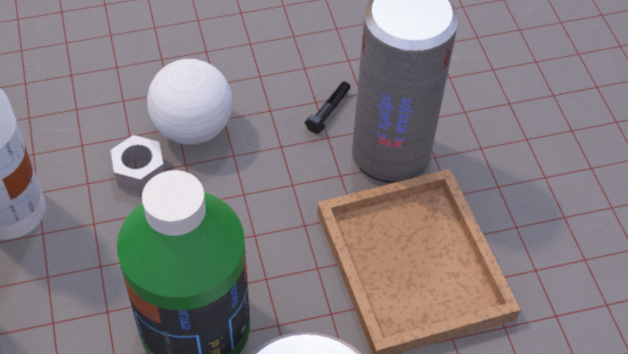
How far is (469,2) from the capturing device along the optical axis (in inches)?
29.37

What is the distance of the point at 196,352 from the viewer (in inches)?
20.94

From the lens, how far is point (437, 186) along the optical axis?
0.64 m

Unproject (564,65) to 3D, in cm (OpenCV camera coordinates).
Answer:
(18.1, -8.1, 71.0)

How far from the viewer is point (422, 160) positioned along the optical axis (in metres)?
0.63

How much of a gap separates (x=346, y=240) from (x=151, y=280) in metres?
0.17

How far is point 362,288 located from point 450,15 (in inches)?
6.61

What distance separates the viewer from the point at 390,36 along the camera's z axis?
0.54 m

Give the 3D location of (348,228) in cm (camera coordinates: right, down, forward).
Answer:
(2.2, 3.3, 61.8)

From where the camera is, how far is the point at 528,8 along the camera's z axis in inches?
29.29

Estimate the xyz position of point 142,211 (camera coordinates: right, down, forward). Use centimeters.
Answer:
(-8.7, 1.8, 48.8)

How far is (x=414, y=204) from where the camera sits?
24.79 inches

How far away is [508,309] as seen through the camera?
0.57 metres

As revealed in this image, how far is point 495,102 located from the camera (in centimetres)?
68.7
